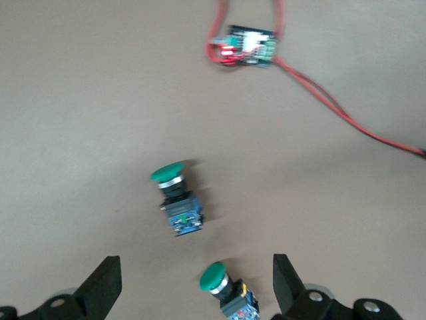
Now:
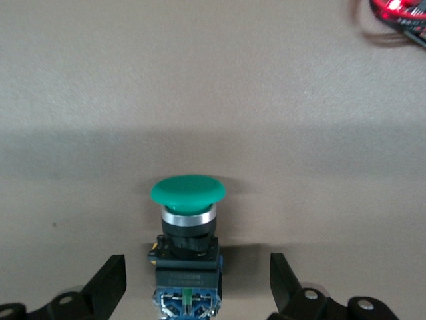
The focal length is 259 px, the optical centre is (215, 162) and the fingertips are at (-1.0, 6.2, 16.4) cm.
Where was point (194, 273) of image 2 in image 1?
[181, 206]
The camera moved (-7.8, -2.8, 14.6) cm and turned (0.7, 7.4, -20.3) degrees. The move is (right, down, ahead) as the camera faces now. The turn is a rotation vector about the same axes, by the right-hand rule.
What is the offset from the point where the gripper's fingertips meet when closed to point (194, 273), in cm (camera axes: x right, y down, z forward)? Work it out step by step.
In image 1: (181, 206)
Lens distortion: small
Corrected for the turn = (181, 206) rotated by (-0.7, -7.4, 20.3) degrees = (132, 190)
Parallax in y = 190 - 273 = -83 px
Pixels from centre = 190 - 162 = 28 px
Depth = (focal length × move down - pixels from centre × move ahead) / parallax = (259 × (-2.8) - 28 × 14.6) / (-83) = (-725.2 - 408.8) / (-83) = -1134 / (-83) = 13.7 cm
Right of the camera = (x - centre x) × depth / focal length = (194 - 215) × 13.7 / 259 = -1.1 cm
Down from the camera = (y - centre y) × depth / focal length = (273 - 162) × 13.7 / 259 = 5.9 cm
Offset = (right, down, depth) - fingertips = (-1.1, 5.9, 13.7) - (-1.0, 6.2, 16.4) = (-0.1, -0.3, -2.7) cm
Between the fingers? maybe
